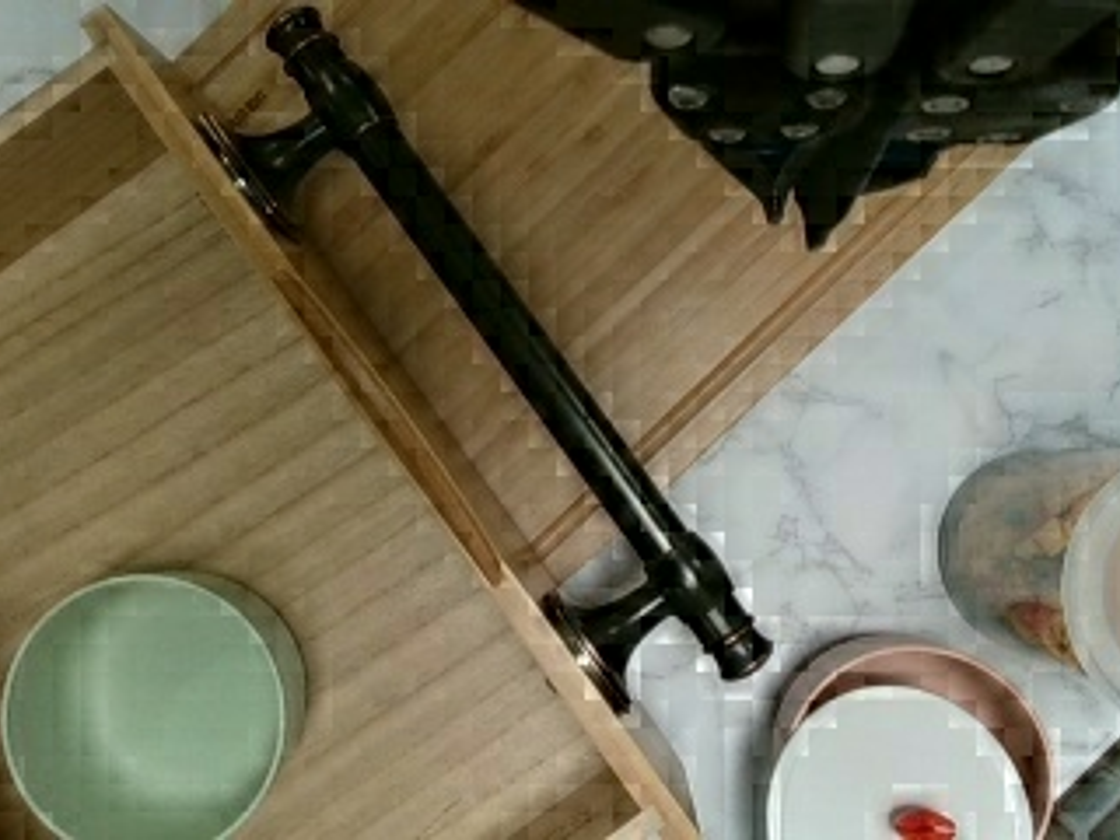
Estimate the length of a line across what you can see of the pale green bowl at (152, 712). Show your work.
Real size ≈ 11.2 cm
Edges: (1, 705), (302, 705)
Apparent size = 302 − 1 = 301 px
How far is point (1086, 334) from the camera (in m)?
0.508
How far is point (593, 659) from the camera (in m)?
0.394
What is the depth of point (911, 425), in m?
0.507
